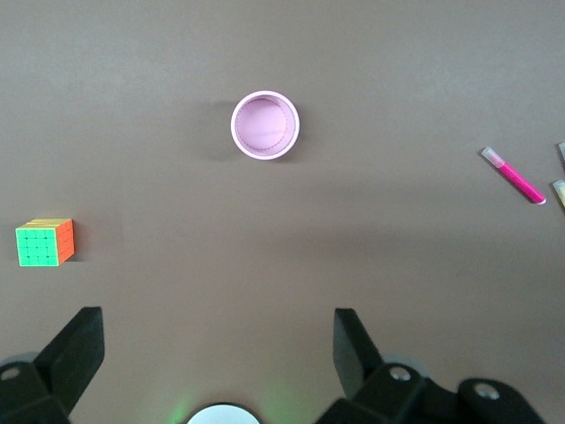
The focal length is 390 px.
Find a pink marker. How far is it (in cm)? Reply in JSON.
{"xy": [513, 177], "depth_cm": 62.2}
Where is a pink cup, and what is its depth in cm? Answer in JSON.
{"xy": [264, 125], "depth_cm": 61.0}
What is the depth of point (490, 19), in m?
0.587
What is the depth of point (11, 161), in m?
0.618
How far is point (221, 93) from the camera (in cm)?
60.3
